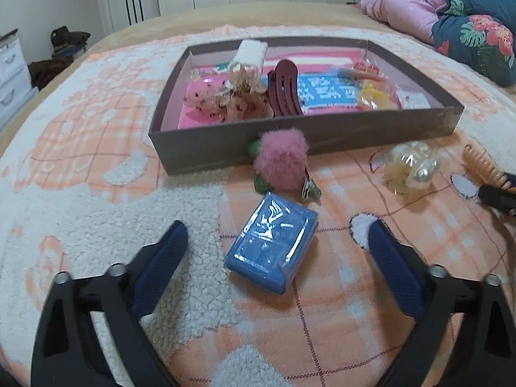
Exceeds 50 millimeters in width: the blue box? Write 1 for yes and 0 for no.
0

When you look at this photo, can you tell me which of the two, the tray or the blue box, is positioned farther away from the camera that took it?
The tray

